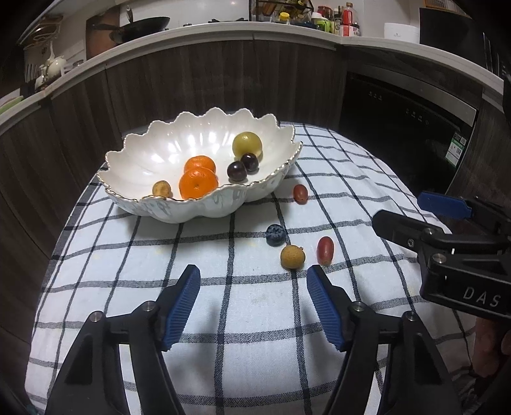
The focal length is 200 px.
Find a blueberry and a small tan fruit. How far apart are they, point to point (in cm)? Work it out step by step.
Blueberry: pixel (275, 234), depth ~ 19.5 cm
Small tan fruit: pixel (291, 255), depth ~ 17.1 cm
Offset across the image ~ 2.1 cm
Depth offset = 19.5 - 17.1 = 2.4 cm
Straight-line distance = sqrt(offset across the image**2 + depth offset**2) = sqrt(2.1**2 + 2.4**2) = 3.2 cm
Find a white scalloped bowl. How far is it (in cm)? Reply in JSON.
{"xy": [149, 157], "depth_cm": 29.8}
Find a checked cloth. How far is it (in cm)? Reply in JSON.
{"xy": [252, 349], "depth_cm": 12.6}
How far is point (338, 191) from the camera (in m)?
0.259
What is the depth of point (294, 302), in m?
0.155
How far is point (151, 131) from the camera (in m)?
0.303
